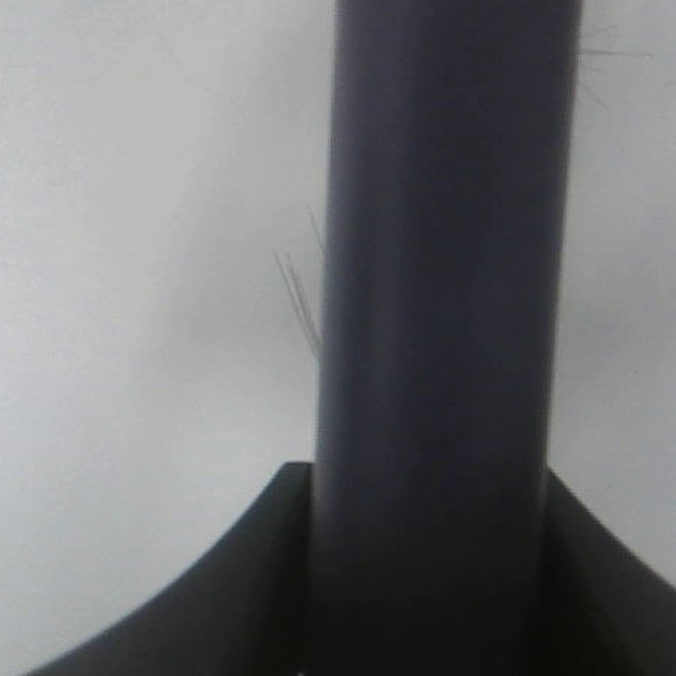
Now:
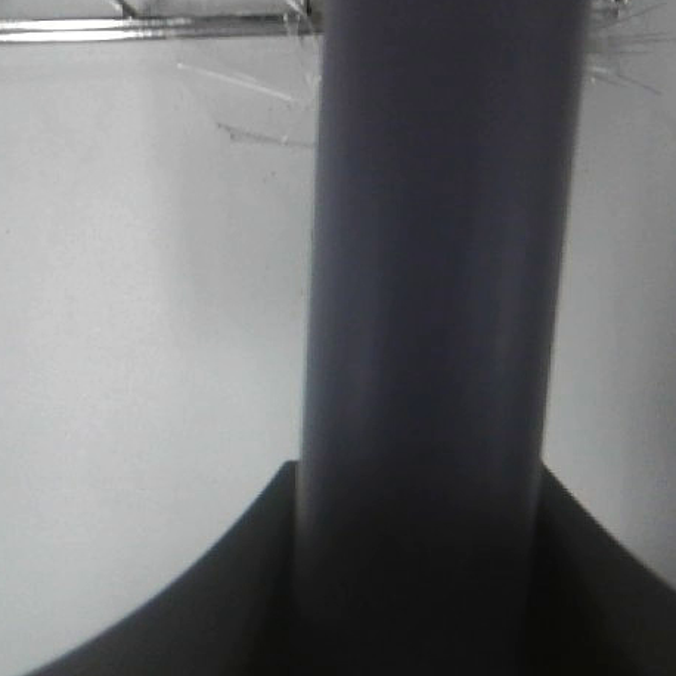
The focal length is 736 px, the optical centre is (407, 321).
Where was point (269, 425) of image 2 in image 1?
[607, 167]
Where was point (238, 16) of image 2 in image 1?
out of view
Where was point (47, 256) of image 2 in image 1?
out of view
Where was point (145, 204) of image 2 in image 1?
out of view
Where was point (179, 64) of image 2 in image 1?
out of view
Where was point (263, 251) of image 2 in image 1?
[673, 19]
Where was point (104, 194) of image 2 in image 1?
out of view
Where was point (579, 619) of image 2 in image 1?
on the gripper
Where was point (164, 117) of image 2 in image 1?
out of view
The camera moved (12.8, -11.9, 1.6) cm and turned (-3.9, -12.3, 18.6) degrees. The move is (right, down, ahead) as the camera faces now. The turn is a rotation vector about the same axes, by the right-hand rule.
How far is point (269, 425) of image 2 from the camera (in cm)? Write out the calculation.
Match in image 1: (607, 167)
Lens distortion: small
Without the rotation = (607, 167) rotated by (3.9, 12.3, -18.6) degrees = (716, 11)
Parallax in x = 716 - 269 = 447 px
Pixels from centre = 716 - 407 = 309 px
Depth = (focal length * move right - pixels from centre * move ahead) / parallax = (736 * 12.8 - 309 * 1.6) / 447 = (9420.8 - 494.4) / 447 = 8926.4 / 447 = 20.0 cm
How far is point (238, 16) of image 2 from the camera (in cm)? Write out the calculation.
Match in image 1: out of view, so can't triangulate
Estimated depth ≈ 17.2 cm
